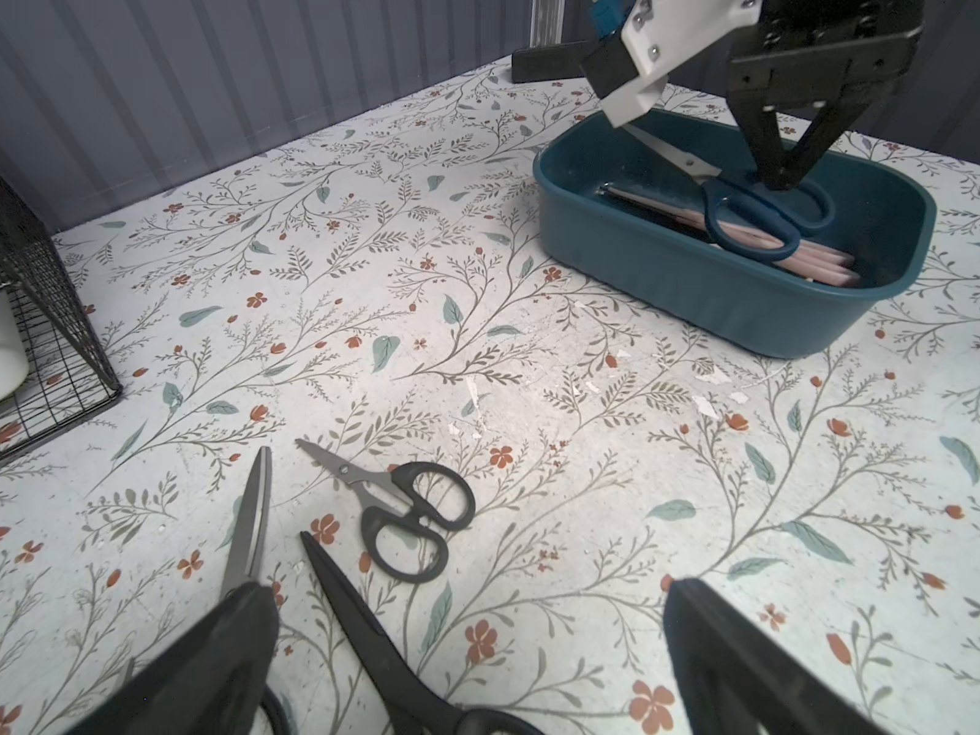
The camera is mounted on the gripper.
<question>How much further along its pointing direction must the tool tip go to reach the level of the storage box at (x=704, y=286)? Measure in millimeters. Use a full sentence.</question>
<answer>The forward distance from the fingertips along the tool axis to the storage box at (x=704, y=286) is 189mm.</answer>
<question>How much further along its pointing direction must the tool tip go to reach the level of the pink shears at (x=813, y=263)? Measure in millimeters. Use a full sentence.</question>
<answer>The forward distance from the fingertips along the tool axis to the pink shears at (x=813, y=263) is 227mm.</answer>
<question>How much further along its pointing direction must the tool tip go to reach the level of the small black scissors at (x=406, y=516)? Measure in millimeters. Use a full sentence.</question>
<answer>The forward distance from the fingertips along the tool axis to the small black scissors at (x=406, y=516) is 97mm.</answer>
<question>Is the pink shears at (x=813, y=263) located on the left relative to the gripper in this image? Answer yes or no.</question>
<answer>no</answer>
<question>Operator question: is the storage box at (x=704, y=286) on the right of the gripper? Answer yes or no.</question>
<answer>yes</answer>
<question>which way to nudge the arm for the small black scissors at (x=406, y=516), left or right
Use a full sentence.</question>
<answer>Measured against the claw, the small black scissors at (x=406, y=516) lies left.</answer>
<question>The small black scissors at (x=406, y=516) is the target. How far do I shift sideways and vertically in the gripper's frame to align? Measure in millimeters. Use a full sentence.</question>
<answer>The alignment correction needed for the small black scissors at (x=406, y=516) in the gripper frame is 31mm left and 75mm down.</answer>
